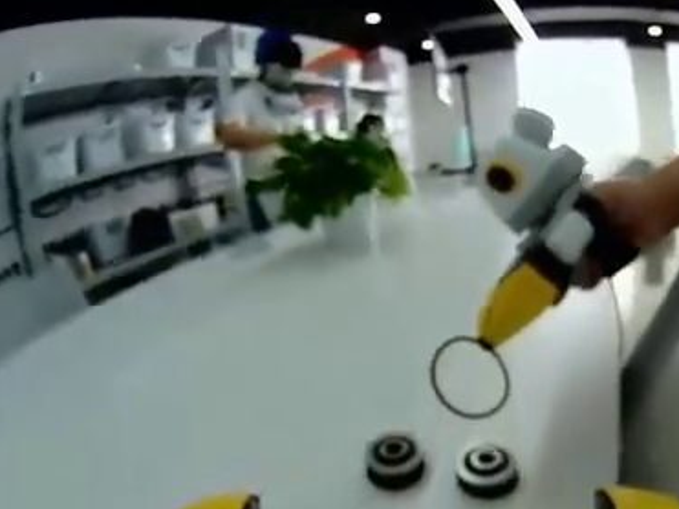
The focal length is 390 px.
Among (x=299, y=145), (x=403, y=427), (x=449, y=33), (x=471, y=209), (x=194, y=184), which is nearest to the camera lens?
(x=403, y=427)

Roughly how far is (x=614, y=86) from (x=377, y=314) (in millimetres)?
5160

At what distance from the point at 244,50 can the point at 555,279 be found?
305.8cm

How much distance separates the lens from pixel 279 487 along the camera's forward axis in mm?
250

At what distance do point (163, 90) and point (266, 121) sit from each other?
4.243ft

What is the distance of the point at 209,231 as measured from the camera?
2.601 metres

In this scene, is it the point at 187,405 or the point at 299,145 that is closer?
the point at 187,405

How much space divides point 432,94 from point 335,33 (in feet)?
5.480

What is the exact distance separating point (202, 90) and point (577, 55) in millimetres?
4428

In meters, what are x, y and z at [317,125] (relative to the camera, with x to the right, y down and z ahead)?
(-0.249, -1.254, 3.664)

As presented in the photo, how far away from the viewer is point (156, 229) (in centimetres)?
219.7

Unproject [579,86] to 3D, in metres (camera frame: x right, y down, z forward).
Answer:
(2.913, -2.329, 4.040)

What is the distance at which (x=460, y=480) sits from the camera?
210mm

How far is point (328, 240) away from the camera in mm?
1007

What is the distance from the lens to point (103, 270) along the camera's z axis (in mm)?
1955

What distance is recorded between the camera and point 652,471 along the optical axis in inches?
6.81

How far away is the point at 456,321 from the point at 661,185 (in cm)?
29.8

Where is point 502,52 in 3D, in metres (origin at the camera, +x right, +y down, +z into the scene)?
(2.048, -2.899, 4.554)

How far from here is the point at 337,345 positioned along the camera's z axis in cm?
46.5

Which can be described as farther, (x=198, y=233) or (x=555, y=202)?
(x=198, y=233)

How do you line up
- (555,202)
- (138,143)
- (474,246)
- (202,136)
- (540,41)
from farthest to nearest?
(540,41), (202,136), (138,143), (474,246), (555,202)

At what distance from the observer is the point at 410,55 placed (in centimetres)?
501.0

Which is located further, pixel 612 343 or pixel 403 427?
pixel 612 343
